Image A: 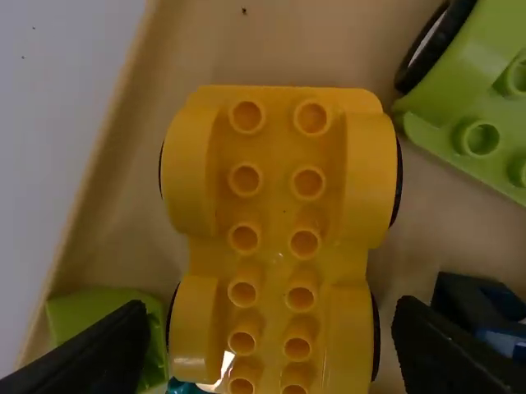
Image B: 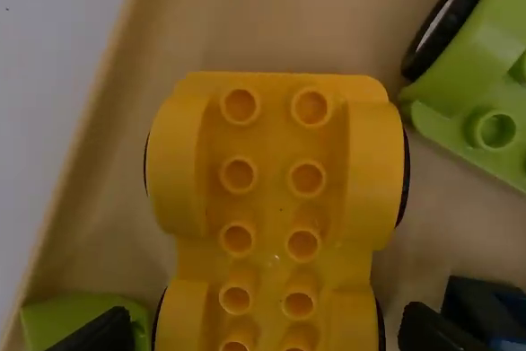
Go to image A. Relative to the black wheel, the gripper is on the left.
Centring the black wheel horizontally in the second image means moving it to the left.
